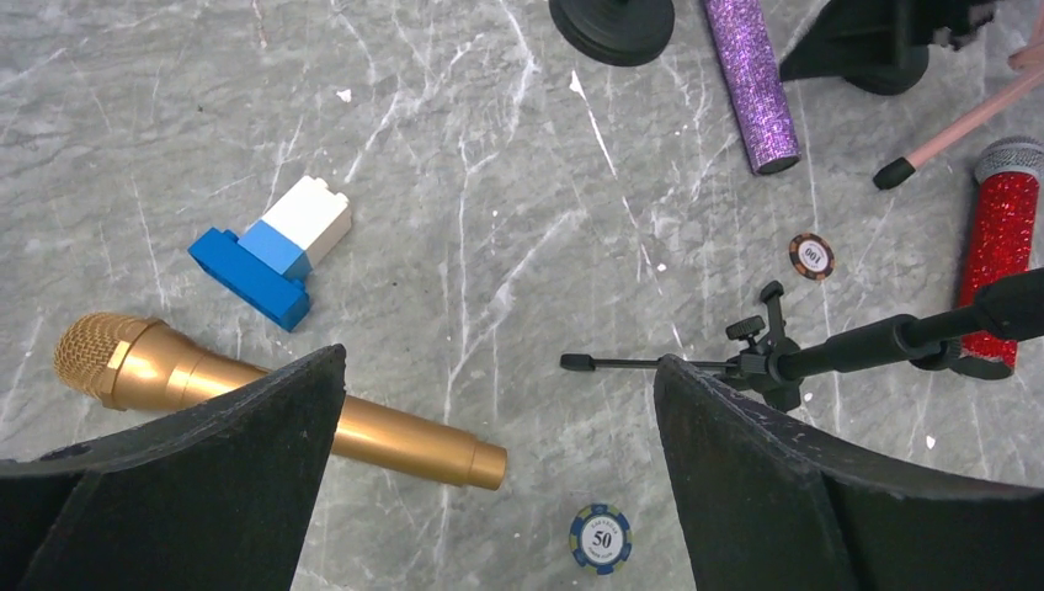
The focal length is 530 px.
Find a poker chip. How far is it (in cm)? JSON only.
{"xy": [600, 530], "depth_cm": 32.4}
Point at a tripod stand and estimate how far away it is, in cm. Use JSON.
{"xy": [770, 368], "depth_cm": 28.6}
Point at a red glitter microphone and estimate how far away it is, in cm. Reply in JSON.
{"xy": [1010, 169], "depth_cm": 45.5}
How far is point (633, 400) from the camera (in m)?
0.356
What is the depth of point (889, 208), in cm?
46.0
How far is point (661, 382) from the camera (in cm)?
14.2
